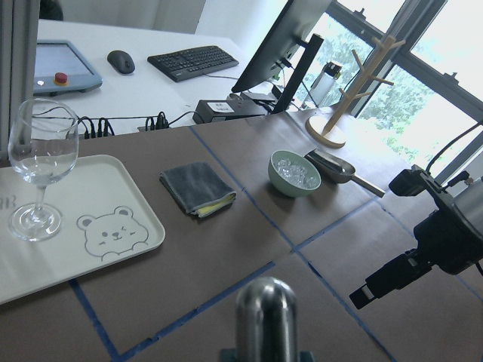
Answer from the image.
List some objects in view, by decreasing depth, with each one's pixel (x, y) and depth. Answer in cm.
black keyboard: [184, 64], 132.8 cm
black computer mouse: [121, 60], 113.6 cm
black computer monitor: [290, 30], 102.0 cm
metal scoop: [337, 170], 96.2 cm
red button: [60, 78], 91.1 cm
green bowl: [281, 161], 86.2 cm
gray folded cloth: [198, 190], 70.5 cm
white bear tray: [106, 221], 57.8 cm
clear wine glass: [43, 144], 41.3 cm

